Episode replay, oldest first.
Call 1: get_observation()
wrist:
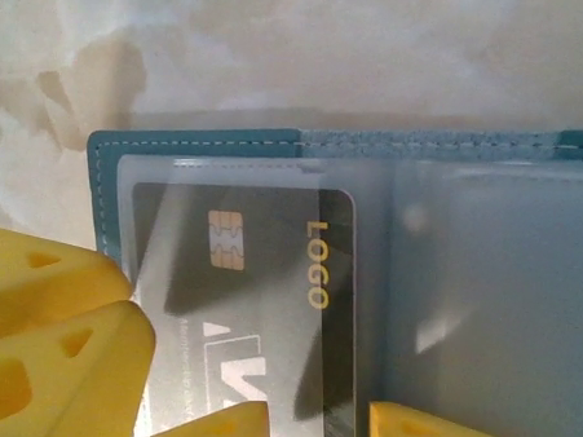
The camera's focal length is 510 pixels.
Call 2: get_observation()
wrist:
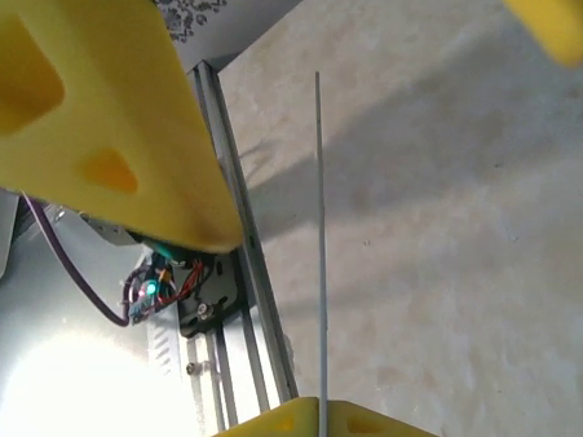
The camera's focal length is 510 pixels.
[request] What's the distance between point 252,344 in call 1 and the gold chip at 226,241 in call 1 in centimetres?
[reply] 2.1 centimetres
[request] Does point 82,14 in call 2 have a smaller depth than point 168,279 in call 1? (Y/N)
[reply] Y
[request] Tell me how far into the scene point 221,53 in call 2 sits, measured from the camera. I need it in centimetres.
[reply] 70.8 centimetres
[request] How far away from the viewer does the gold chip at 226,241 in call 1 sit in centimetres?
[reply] 9.8 centimetres
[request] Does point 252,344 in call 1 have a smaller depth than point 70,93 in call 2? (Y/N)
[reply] N
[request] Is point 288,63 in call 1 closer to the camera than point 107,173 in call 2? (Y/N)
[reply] N
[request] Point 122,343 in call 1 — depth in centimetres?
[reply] 9.4 centimetres
